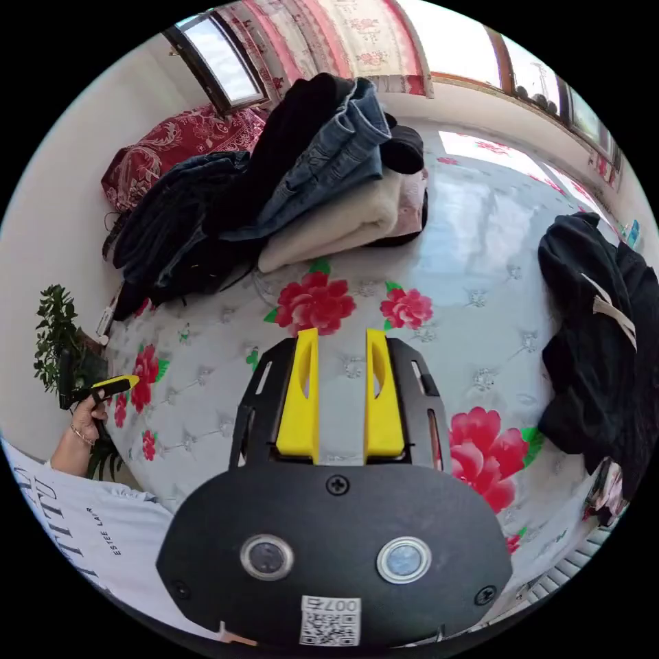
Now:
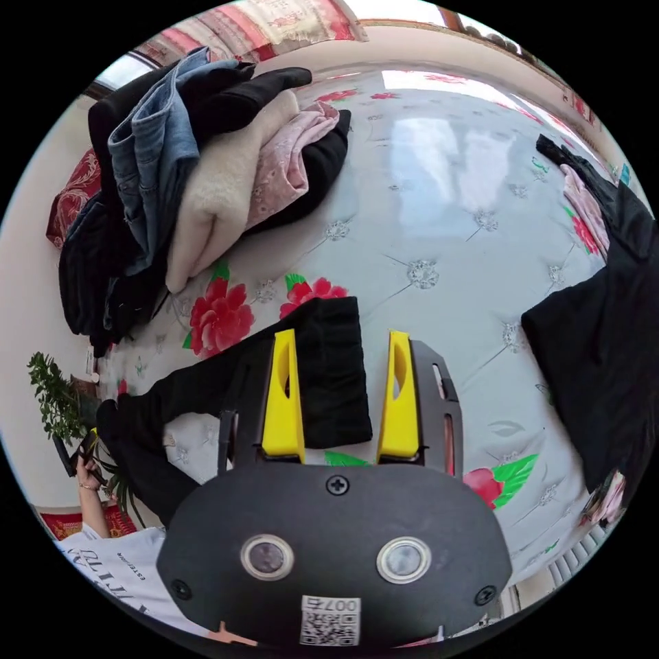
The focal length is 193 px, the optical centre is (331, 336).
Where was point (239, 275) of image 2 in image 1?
[340, 273]
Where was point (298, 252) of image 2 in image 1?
[395, 268]
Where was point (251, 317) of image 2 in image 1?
[353, 305]
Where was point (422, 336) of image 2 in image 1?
[479, 334]
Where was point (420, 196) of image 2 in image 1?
[475, 251]
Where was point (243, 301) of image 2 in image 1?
[345, 292]
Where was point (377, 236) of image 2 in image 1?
[450, 270]
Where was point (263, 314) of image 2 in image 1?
[365, 304]
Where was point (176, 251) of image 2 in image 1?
[303, 234]
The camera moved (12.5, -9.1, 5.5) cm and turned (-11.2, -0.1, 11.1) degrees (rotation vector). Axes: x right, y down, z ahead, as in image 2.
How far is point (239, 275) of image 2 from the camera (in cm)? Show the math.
Match in image 1: (340, 273)
Lens distortion: too large to triangulate
Estimated depth ≈ 25.7 cm
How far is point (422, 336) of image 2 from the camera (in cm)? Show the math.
Match in image 1: (479, 334)
Lens distortion: too large to triangulate
Estimated depth ≈ 17.4 cm
